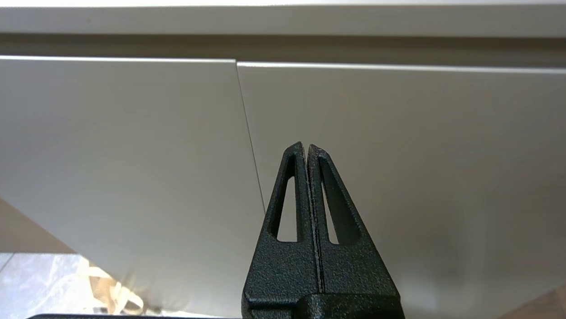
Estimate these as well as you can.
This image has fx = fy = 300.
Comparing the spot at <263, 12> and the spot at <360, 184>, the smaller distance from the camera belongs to the spot at <263, 12>.
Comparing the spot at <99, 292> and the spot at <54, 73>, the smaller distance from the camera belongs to the spot at <54, 73>.
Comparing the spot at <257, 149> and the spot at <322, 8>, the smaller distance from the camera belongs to the spot at <322, 8>.
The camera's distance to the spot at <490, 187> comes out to thirty-three centimetres.
